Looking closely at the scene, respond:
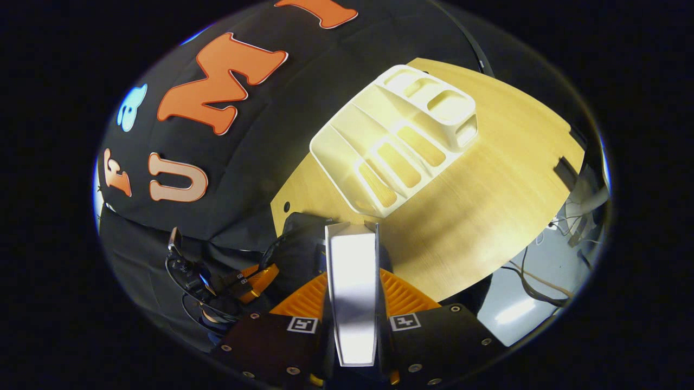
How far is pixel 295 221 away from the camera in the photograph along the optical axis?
0.574m

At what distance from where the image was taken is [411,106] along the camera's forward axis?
321mm

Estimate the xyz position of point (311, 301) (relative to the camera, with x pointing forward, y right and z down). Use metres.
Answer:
(0.090, -0.023, 0.073)

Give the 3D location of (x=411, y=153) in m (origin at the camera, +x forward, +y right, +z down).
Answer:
(0.430, 0.171, -0.143)

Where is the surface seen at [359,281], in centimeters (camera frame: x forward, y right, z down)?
(10.1, 0.8, 6.1)

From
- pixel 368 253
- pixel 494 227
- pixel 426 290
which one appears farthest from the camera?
pixel 426 290

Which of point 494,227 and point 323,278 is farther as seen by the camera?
point 494,227

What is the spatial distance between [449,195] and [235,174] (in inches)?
29.45

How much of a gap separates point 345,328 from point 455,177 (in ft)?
1.321

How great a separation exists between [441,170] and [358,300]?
0.390 meters

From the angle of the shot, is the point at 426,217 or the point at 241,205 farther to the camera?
the point at 241,205

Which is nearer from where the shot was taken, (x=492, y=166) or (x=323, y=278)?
(x=323, y=278)

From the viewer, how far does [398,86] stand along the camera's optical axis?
30.5cm

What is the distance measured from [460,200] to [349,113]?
35.2 centimetres

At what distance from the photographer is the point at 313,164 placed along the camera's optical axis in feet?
2.270

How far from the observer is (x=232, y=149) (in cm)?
49.4

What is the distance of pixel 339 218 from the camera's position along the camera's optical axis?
554 millimetres

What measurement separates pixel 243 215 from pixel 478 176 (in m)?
1.056

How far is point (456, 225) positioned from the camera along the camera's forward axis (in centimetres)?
33.1

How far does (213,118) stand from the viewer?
0.348m

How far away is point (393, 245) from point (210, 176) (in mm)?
714

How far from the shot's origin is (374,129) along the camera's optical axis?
44.3 cm

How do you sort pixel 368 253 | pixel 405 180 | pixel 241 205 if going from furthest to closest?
pixel 241 205
pixel 405 180
pixel 368 253
